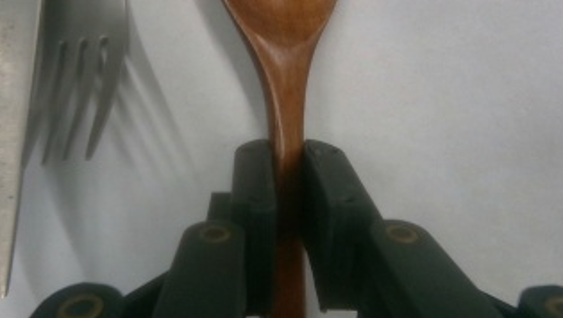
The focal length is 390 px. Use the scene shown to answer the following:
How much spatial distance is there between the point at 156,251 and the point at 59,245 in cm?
2.9

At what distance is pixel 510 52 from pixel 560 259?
0.203ft

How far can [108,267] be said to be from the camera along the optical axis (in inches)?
4.44

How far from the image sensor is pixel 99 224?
0.112 meters

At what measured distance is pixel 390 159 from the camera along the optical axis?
0.115m

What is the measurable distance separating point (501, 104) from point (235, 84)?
0.077 metres

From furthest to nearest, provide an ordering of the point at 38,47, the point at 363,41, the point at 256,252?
1. the point at 363,41
2. the point at 38,47
3. the point at 256,252

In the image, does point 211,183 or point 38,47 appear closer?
point 38,47

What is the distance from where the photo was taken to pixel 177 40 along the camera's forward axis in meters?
0.109

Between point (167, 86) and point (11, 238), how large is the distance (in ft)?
0.184

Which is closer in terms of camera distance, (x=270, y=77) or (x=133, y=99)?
(x=270, y=77)

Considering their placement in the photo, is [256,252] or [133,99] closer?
[256,252]

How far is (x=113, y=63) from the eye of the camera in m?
0.105

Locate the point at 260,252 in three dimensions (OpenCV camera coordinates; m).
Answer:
(-0.004, 0.016, 0.066)

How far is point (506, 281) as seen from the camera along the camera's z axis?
0.120 m

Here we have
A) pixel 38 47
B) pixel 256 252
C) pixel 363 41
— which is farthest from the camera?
pixel 363 41

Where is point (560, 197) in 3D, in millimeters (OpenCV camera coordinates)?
(80, 11, 119)

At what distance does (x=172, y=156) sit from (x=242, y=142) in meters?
0.021

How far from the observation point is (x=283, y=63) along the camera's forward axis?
8.4 cm

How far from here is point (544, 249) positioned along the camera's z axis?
119 millimetres

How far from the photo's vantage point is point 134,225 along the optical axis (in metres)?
0.112

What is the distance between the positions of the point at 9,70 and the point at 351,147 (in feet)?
0.302

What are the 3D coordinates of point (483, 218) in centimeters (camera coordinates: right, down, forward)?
(5.8, 1.7, 11.8)
